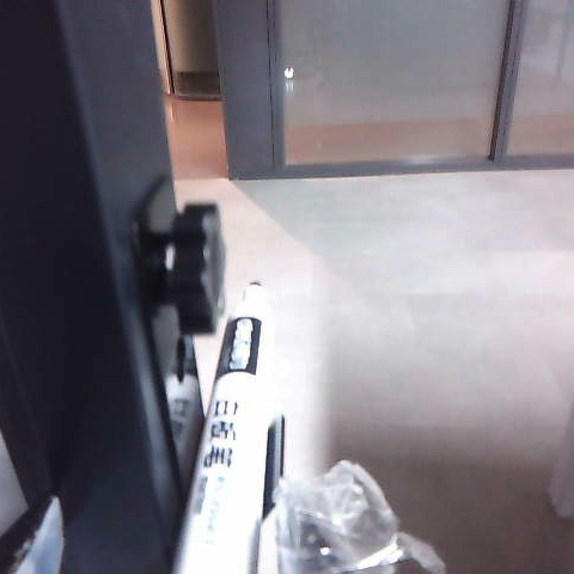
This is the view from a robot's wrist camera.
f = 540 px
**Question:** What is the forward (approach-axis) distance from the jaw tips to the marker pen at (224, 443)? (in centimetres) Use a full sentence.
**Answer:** To be level with the marker pen at (224, 443), the gripper must still advance 2 cm.

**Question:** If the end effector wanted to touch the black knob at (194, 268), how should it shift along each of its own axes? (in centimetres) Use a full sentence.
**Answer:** Reaching the black knob at (194, 268) means the fingers travel 0 cm to the right, 4 cm up and 1 cm forward.

